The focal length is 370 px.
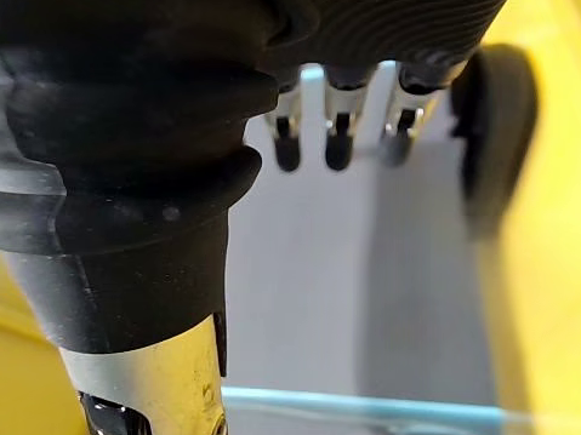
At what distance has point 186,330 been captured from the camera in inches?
3.19

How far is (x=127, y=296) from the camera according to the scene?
0.230 ft

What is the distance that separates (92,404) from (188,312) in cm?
3.2

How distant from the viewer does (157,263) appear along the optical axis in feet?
0.227

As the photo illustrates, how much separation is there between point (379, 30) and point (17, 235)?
8.2 centimetres

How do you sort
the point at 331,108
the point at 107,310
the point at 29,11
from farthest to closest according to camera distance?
the point at 331,108, the point at 107,310, the point at 29,11

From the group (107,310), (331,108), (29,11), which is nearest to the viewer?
(29,11)

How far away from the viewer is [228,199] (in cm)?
7.0

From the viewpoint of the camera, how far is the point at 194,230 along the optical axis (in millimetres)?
70

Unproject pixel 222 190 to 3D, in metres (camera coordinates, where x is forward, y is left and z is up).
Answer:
(0.067, 0.013, 0.005)

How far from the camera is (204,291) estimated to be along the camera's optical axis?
0.079m

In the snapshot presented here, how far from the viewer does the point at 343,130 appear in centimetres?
17.1

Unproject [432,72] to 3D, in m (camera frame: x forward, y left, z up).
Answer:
(0.112, -0.043, 0.045)

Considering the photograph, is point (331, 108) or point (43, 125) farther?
point (331, 108)

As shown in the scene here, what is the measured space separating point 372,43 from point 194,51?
0.051m

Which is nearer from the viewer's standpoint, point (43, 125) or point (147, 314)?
point (43, 125)

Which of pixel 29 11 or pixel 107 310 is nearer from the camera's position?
pixel 29 11

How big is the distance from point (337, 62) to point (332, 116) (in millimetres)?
70

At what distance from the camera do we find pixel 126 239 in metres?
0.061

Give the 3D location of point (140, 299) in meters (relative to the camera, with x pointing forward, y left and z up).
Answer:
(0.072, 0.029, -0.016)

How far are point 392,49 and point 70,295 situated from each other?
90 millimetres

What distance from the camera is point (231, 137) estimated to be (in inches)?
2.68

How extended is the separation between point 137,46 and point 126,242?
1.20 inches
